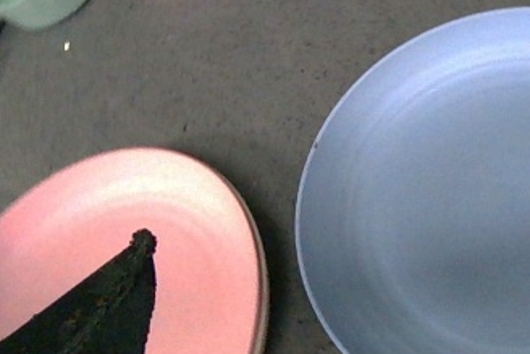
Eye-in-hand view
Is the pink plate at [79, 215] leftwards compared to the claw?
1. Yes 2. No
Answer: 1
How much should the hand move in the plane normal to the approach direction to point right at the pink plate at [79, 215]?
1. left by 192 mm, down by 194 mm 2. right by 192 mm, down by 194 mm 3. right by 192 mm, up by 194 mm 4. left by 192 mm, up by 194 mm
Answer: 1
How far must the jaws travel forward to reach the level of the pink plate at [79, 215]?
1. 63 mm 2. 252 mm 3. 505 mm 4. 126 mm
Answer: 2
